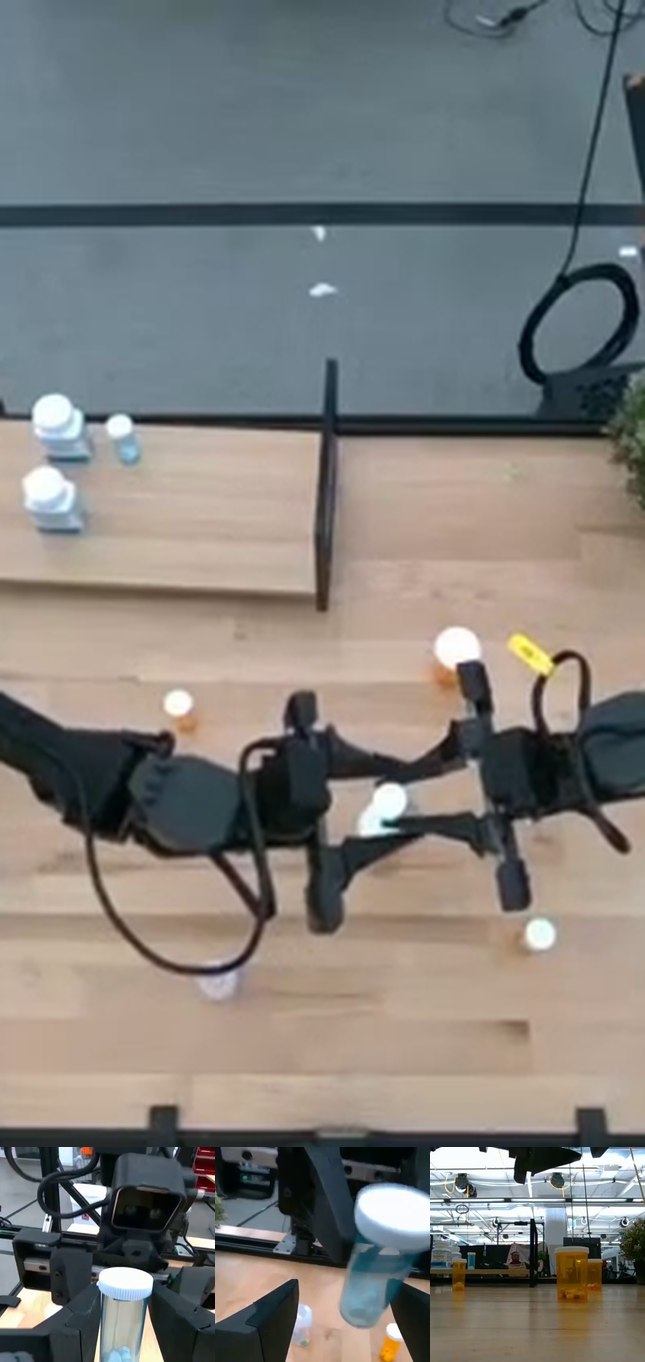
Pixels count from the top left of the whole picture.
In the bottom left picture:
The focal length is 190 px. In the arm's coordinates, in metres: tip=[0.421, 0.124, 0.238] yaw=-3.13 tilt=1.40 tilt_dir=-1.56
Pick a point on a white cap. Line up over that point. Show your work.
White cap: pixel (125, 1284)
Spot straight below the gripper: (123, 1288)
Gap right in the image ≈ -0.001 m
Gap up in the image ≈ -0.017 m, after correcting for the viewing angle (in raw pixels, the point is above the landing spot)
Image right, in the arm's axes = (cos(yaw), sin(yaw)) = (cos(-3.13), sin(-3.13)) = (-1.000, -0.012)
Image up, in the arm's axes = (-sin(yaw), cos(yaw)) = (0.012, -1.000)
Move = gap right · image right + gap up · image up = -0.001 · (-1.000, -0.012) + (-0.017) · (0.012, -1.000) = (0.001, 0.017) m
New position = tip + move = (0.421, 0.124) + (0.001, 0.017) = (0.422, 0.141) m
Length of the move = √(0.001² + 0.017²) = 0.017 m
Lined up before moving (within 0.02 m)? 0.017 < 0.02, so yes
